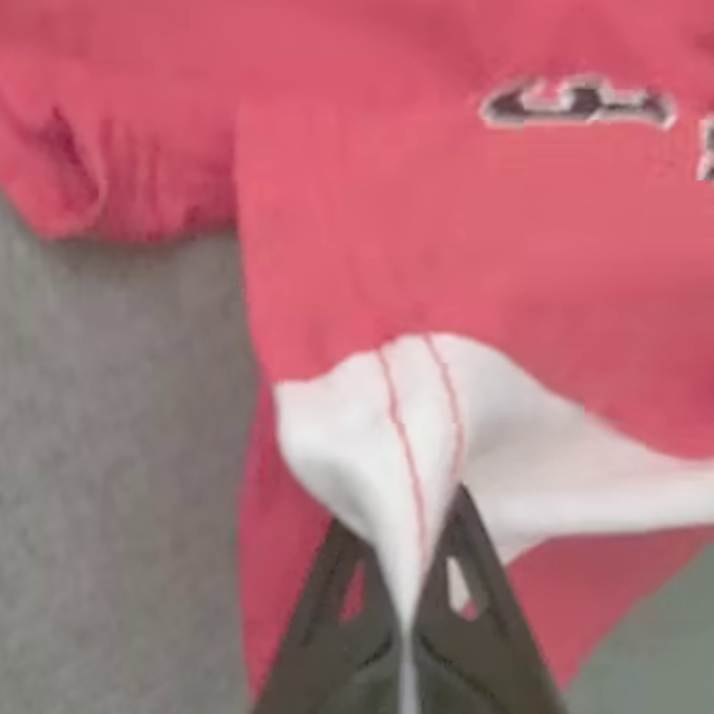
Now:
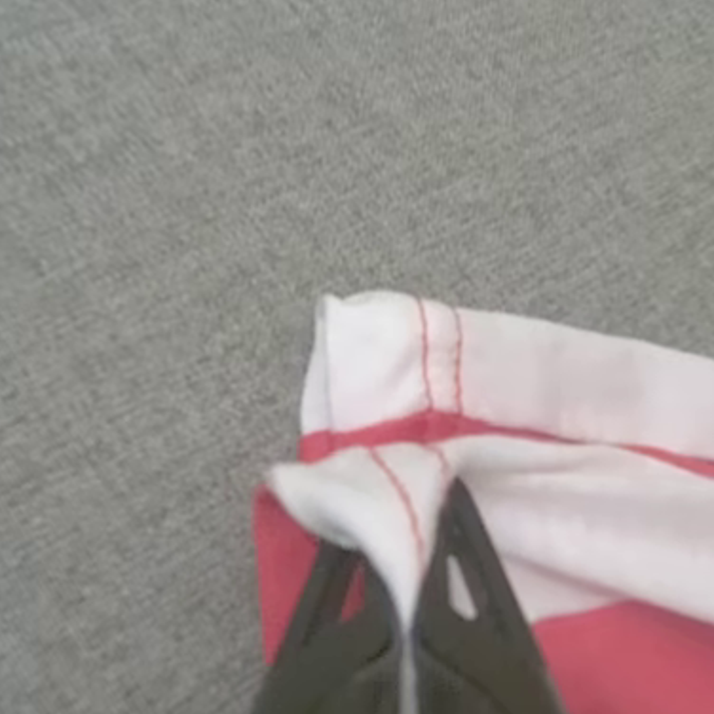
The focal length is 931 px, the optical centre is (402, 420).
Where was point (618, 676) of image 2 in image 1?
out of view
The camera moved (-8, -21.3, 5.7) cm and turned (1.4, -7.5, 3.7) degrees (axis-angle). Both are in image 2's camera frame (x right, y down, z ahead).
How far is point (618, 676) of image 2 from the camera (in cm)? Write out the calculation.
In image 1: out of view, so can't triangulate
Depth by eye ≈ 12.3 cm
